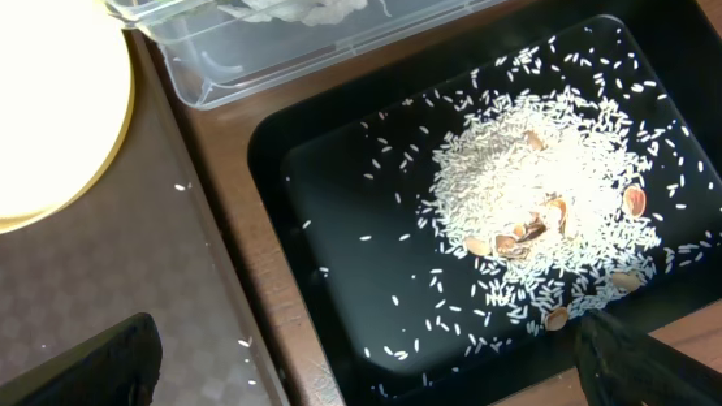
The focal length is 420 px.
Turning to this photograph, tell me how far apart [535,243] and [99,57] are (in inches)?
12.28

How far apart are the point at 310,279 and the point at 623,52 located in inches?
9.76

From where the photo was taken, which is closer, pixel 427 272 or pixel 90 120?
pixel 427 272

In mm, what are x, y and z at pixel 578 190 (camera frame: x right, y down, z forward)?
(133, -8, 258)

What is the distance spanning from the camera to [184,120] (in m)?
0.283

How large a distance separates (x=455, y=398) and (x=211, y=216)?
181 millimetres

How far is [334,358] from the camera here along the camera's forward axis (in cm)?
24.0

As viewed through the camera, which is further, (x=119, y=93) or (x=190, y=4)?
(x=119, y=93)

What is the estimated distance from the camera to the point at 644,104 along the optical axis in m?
0.265

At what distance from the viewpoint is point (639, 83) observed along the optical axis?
26.8cm

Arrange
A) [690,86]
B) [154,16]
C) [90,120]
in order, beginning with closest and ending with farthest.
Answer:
[154,16]
[690,86]
[90,120]

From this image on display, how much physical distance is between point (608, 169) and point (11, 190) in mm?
387

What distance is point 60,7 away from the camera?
289 millimetres

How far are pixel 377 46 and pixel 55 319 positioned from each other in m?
0.273

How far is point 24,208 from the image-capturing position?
275mm

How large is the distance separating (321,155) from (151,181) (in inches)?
4.49

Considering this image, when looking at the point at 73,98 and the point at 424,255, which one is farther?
the point at 73,98

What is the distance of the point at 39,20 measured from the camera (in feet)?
0.961

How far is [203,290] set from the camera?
26.4cm

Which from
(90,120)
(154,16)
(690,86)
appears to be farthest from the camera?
(90,120)

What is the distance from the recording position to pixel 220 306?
262 mm

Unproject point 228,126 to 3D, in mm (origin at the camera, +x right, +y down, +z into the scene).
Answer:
(-89, -51, 280)

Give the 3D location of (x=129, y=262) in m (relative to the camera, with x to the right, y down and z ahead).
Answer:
(-0.148, 0.038, 0.269)
